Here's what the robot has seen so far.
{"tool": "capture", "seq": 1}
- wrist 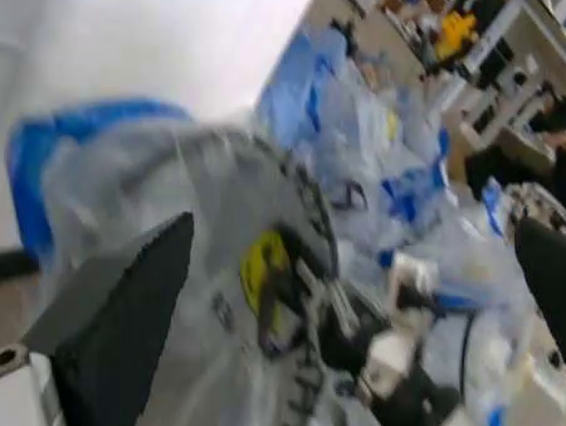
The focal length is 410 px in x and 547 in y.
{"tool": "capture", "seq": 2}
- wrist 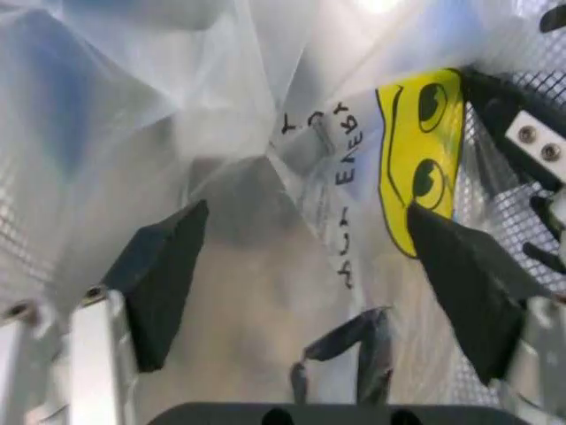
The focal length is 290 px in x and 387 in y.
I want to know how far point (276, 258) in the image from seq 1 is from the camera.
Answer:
About 34cm from the camera.
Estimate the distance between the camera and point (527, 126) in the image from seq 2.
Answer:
About 12cm from the camera.
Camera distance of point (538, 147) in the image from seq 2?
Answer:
It's 12cm away.
